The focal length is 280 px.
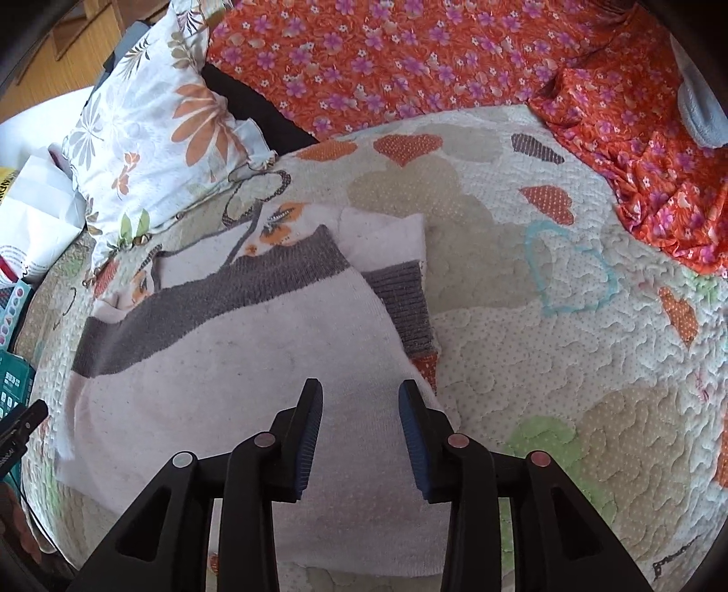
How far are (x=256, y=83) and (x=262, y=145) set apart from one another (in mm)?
119

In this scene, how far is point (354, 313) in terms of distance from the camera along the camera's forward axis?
0.550 ft

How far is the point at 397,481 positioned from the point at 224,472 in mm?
88

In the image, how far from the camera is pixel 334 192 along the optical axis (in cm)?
28.0

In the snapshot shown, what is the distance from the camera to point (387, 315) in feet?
0.536

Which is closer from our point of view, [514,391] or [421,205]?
[514,391]

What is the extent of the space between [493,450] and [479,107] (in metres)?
0.511

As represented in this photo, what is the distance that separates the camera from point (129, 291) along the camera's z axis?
298mm

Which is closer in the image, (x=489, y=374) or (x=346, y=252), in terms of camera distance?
(x=489, y=374)

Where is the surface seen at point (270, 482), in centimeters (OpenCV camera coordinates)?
(-2.4, 4.4, 6.1)

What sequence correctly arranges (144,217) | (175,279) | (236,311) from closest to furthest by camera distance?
(236,311) < (175,279) < (144,217)

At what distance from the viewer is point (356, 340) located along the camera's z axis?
0.158 meters

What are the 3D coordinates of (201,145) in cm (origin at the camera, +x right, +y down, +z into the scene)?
(-23.6, -25.2, 31.4)

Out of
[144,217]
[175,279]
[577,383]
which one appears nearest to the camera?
[577,383]

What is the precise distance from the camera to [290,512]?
0.111 metres

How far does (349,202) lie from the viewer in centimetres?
26.5

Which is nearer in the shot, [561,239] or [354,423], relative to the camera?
[354,423]

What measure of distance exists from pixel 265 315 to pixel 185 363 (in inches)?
2.83

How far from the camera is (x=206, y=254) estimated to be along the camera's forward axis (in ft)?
0.907

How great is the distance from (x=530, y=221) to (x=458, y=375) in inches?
6.31

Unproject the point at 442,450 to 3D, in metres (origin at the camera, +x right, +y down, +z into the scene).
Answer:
(0.024, 0.040, 0.072)

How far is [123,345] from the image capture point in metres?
0.203

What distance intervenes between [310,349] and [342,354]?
0.019 m

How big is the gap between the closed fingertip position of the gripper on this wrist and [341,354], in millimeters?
31

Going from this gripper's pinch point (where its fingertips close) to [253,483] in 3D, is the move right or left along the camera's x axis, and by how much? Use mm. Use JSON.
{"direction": "left", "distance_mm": 28}

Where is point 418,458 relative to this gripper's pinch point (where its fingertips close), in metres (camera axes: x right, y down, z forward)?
(0.017, 0.007, -0.054)

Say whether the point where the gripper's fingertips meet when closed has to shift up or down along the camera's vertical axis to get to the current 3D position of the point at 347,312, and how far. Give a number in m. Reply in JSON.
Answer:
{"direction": "up", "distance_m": 0.037}
